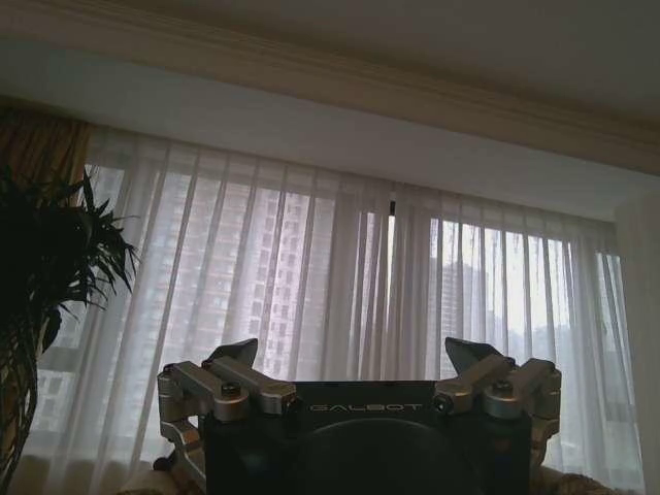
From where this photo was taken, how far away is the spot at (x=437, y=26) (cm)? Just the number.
171.1
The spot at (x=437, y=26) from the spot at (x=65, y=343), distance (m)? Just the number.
2.481
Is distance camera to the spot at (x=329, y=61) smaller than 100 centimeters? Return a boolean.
False
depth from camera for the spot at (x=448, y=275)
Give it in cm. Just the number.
283.4
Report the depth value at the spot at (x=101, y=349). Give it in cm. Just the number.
226.6
